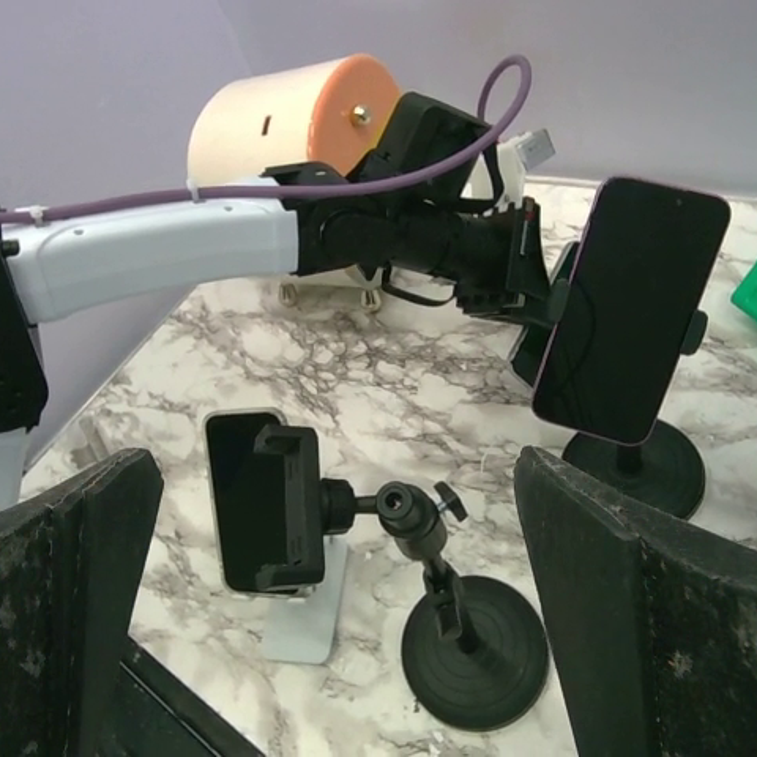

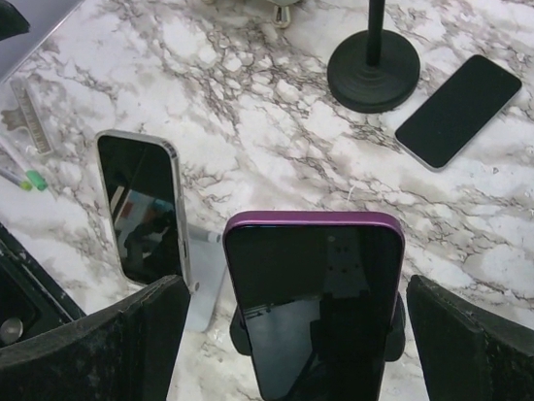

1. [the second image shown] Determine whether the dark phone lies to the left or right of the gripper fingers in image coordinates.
left
